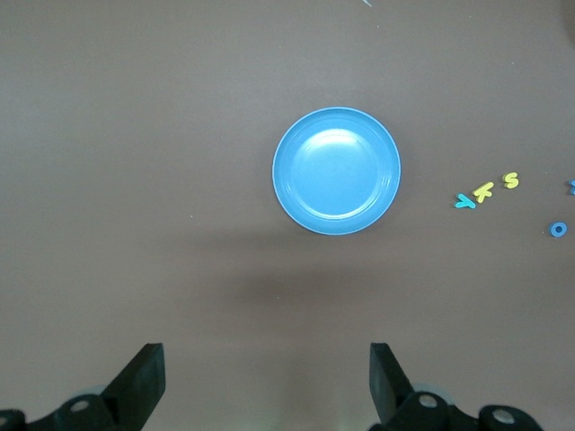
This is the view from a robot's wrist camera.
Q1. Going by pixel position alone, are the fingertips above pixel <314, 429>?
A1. yes

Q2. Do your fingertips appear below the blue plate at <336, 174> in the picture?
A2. yes

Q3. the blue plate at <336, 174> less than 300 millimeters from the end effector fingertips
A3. no

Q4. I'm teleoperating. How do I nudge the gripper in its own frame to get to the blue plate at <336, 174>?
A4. right: 83 millimeters / up: 99 millimeters / forward: 402 millimeters

